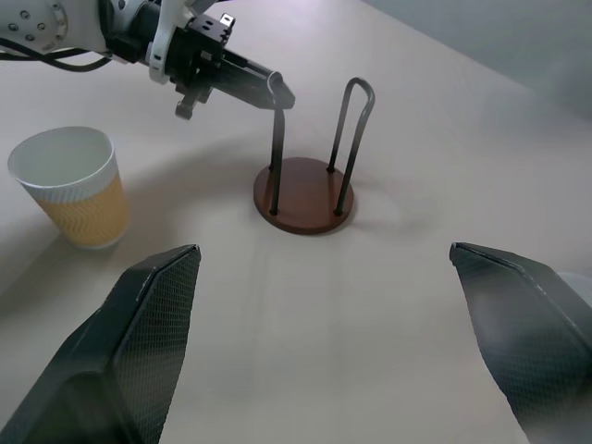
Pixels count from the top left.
<question>So how far away from us is pixel <270, 261> in this picture?</question>
<answer>~13.0 inches</answer>
<question>Distance of pixel <130, 219> from the lens?</question>
<answer>~13.4 inches</answer>
<question>Estimate the true distance between pixel <227, 65> and pixel <59, 41>.</question>
<answer>~5.0 inches</answer>
